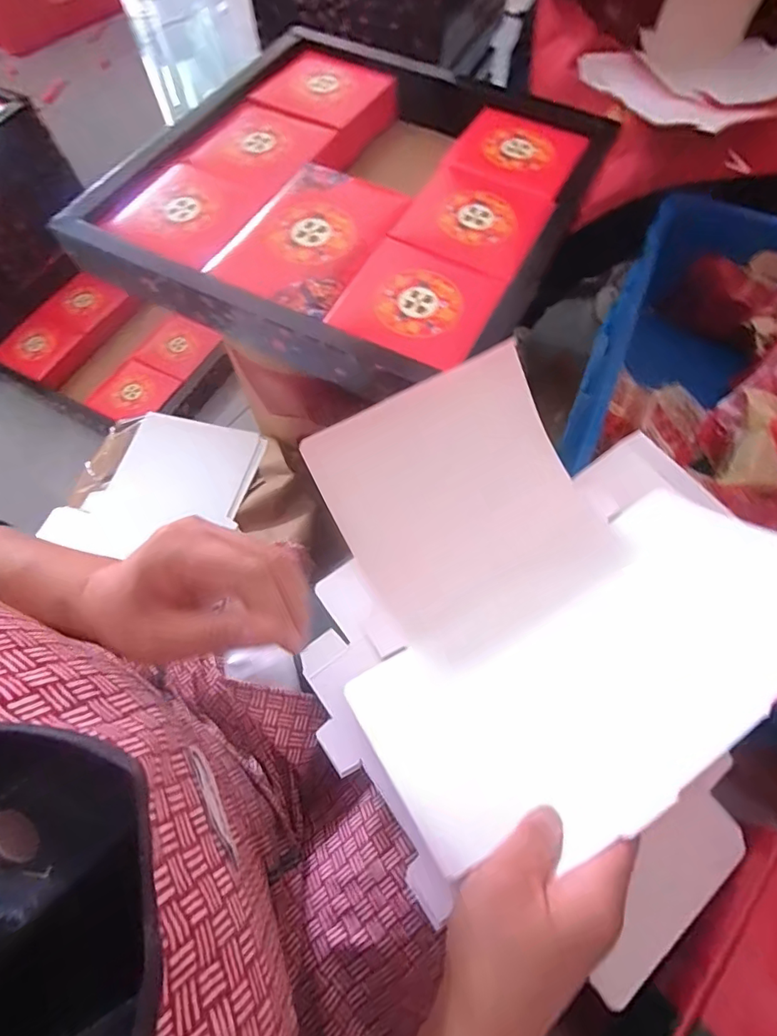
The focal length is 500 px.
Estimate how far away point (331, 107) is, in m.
0.586
